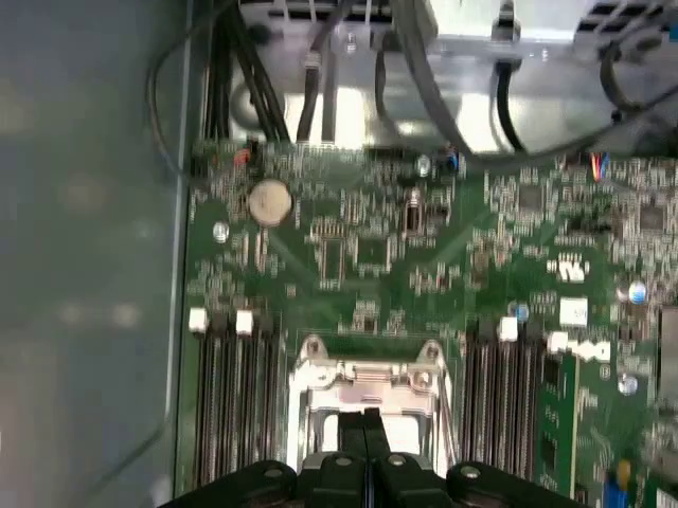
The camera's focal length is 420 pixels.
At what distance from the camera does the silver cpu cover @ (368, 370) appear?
Approximately 19.2 centimetres.
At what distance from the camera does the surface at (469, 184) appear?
Approximately 19.9 centimetres.
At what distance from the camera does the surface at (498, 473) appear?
Approximately 10.3 centimetres.
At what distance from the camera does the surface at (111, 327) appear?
Approximately 14.3 centimetres.
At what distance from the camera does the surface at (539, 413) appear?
Approximately 18.7 centimetres.
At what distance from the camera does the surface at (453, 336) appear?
Approximately 19.7 centimetres.
